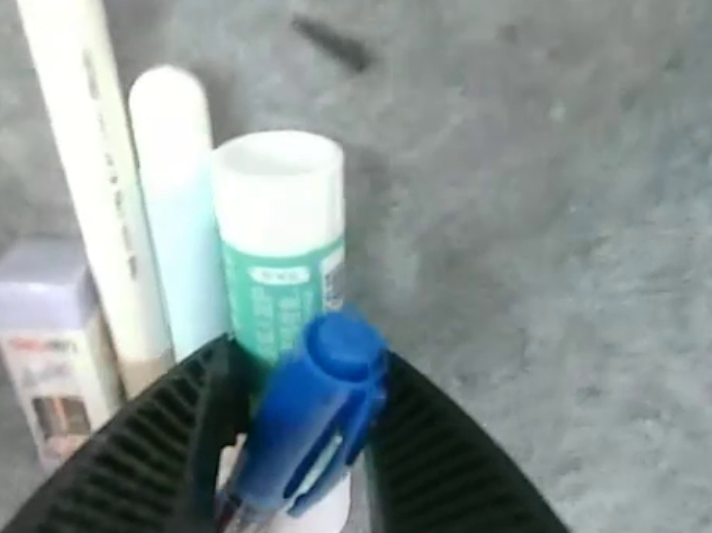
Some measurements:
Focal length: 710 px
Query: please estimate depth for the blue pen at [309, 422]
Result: Looks like 10.2 centimetres.
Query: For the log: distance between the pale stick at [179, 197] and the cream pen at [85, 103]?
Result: I get 1.9 centimetres.
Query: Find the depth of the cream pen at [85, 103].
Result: 9.9 centimetres, roughly.
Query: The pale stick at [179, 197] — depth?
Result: Around 10.8 centimetres.
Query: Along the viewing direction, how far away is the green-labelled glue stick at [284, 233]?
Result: Depth: 10.1 centimetres.
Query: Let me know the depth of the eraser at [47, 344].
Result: About 12.0 centimetres.
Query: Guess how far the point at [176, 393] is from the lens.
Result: I'd say 10.7 centimetres.
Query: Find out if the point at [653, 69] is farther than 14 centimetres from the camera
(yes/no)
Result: no
